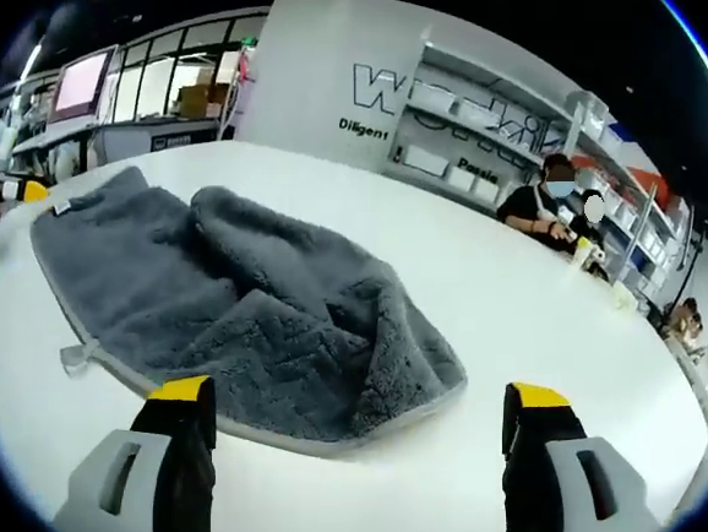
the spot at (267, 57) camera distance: 1.66 m
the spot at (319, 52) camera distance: 1.63 m
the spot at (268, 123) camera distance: 1.89 m
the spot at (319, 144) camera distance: 1.92 m
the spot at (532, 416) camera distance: 0.06 m
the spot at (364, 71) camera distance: 1.66 m
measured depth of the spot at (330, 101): 1.80 m
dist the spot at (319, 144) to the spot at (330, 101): 0.39 m
